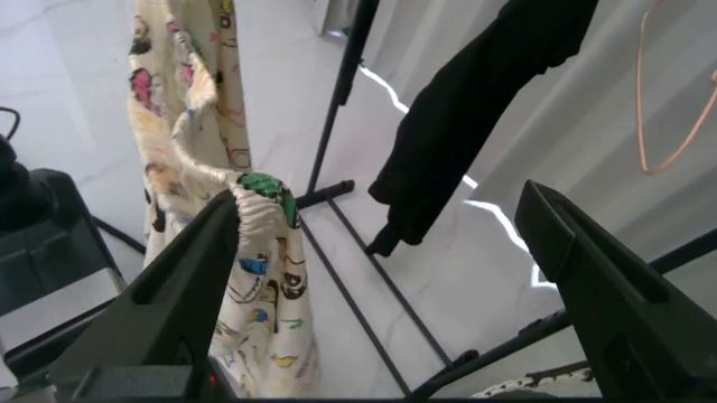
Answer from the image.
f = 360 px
(1) Please report the distance between the lens and the spot at x=472, y=325. Round it.
Solution: around 1.2 meters
(2) Taking the spot at x=672, y=223 as the reference, how far behind it is the spot at x=399, y=59 in depth? Round it.
Solution: around 0.7 meters
(3) What depth would a depth sensor at the camera report for the spot at x=126, y=193? Round it.
Solution: around 1.1 meters
(4) Find the depth of the spot at x=444, y=306. Round it.
Solution: around 1.2 meters
